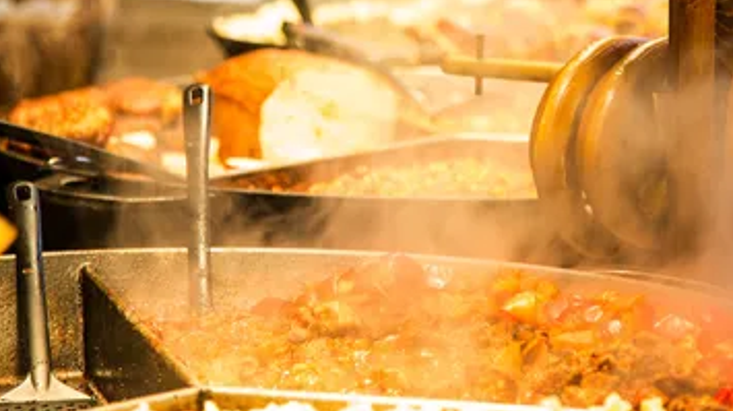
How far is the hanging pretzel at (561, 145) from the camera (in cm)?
217.3
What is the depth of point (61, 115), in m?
3.762
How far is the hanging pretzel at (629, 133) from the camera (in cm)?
219.5
